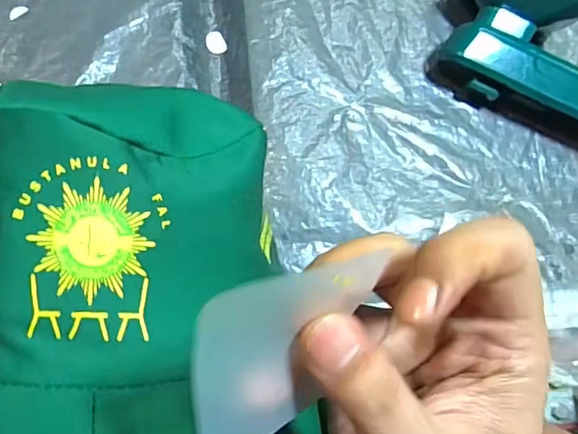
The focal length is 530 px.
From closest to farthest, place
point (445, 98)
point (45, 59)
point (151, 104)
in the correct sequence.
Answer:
1. point (151, 104)
2. point (45, 59)
3. point (445, 98)

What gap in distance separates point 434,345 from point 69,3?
375 mm

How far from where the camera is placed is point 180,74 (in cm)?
40.5

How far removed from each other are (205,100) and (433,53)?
0.283 m

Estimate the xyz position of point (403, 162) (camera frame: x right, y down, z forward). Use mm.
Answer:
(83, -40, 419)

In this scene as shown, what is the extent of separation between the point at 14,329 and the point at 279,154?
0.888 ft

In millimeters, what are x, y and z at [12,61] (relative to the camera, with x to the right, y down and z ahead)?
(-215, -120, 388)

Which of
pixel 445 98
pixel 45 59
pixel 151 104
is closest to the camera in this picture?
pixel 151 104

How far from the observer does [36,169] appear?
0.516 ft

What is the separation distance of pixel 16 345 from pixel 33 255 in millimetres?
30

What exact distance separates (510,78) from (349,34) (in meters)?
0.121

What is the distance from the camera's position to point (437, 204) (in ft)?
1.338

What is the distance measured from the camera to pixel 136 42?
40.3 centimetres

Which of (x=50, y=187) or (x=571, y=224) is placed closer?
(x=50, y=187)

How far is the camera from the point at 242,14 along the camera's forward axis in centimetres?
42.4

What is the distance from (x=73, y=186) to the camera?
0.526 feet

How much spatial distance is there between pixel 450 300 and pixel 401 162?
0.280 metres

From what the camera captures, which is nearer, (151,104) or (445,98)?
(151,104)

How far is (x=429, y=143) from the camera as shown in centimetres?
42.4

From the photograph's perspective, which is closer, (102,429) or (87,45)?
(102,429)

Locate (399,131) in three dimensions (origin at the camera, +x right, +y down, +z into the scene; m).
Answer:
(0.081, -0.065, 0.422)

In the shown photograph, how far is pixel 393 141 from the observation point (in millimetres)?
420

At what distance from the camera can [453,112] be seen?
432 mm
